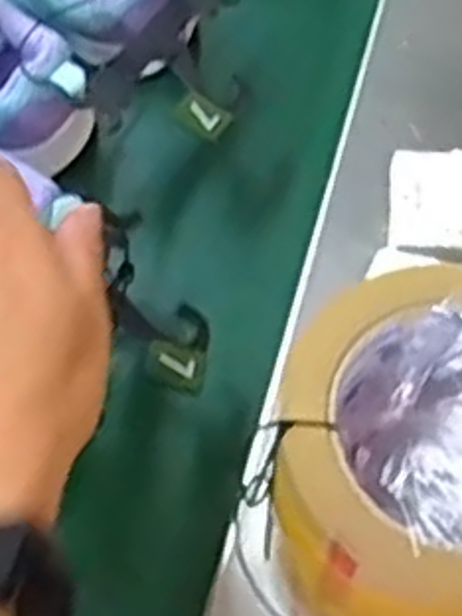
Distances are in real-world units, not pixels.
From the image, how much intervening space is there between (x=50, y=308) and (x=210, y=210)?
0.188m

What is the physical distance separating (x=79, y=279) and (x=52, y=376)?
0.143 feet

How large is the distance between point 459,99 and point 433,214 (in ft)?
0.355

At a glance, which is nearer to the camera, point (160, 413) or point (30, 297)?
point (30, 297)

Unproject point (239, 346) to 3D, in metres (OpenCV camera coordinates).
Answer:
(0.004, 0.017, 0.498)

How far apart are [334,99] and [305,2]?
0.066m

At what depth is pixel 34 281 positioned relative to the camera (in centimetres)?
34.7

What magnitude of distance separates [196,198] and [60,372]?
203 mm

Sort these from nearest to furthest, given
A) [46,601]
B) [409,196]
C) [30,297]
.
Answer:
[46,601] < [30,297] < [409,196]

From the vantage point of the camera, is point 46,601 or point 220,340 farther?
point 220,340

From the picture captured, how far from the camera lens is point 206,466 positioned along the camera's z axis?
0.475 metres

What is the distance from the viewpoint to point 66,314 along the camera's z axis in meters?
0.348

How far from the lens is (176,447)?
47.4 cm

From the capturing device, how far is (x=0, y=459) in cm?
29.8

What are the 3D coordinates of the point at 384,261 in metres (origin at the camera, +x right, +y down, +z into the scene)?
(0.063, -0.019, 0.461)

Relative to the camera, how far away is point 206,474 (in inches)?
18.67

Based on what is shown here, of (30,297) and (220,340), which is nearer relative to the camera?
(30,297)

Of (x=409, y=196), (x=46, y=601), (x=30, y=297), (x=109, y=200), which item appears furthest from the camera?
(x=109, y=200)

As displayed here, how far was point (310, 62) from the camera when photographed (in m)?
0.586

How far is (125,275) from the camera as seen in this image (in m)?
0.471

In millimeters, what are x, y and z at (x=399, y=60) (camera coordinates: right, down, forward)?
(83, -122, 541)

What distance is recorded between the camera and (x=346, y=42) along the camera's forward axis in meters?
0.603

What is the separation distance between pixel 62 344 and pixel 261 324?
6.96 inches
